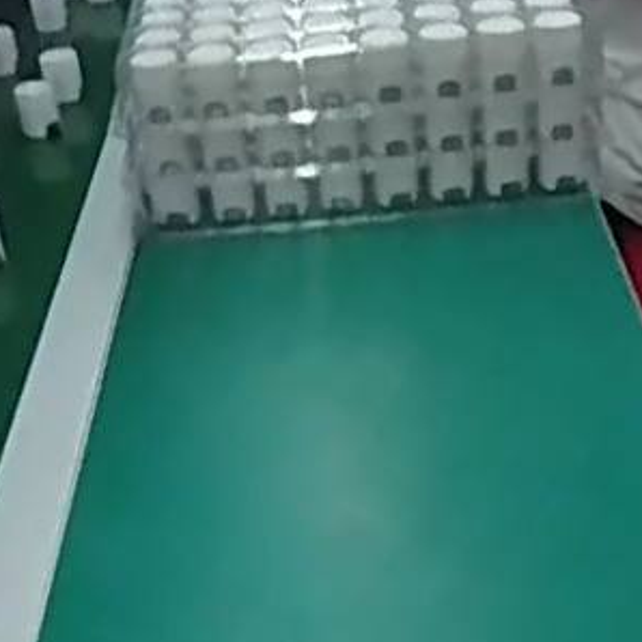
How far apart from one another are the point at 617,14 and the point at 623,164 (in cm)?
15.0

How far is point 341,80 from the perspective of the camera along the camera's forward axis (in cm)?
84.9

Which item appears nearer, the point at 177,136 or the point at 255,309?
the point at 255,309

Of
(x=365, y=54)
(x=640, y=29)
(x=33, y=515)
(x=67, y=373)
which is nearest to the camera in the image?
(x=33, y=515)

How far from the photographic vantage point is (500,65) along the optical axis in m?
0.843

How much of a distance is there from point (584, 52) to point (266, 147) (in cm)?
20.7

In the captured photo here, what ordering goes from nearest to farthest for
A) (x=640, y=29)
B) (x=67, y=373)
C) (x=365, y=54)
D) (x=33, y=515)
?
(x=33, y=515) → (x=67, y=373) → (x=365, y=54) → (x=640, y=29)

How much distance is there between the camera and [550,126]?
2.836ft

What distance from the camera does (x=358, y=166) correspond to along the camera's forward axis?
0.874 meters

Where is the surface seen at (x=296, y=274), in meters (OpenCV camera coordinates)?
(-0.015, -0.027, 0.800)

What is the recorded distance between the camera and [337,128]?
864 mm

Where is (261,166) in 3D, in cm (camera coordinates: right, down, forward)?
(-3.8, -9.8, 87.2)

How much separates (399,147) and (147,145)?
0.525ft

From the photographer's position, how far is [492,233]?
81.1 centimetres

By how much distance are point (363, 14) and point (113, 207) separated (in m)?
0.199

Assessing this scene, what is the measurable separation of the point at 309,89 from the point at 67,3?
0.604 m

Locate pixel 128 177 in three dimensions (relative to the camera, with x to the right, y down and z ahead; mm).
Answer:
(-123, -91, 866)

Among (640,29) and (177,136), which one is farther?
(640,29)

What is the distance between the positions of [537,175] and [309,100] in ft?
0.513

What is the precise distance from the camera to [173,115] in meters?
0.854

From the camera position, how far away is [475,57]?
0.838m

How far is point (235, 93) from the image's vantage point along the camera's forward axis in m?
0.852
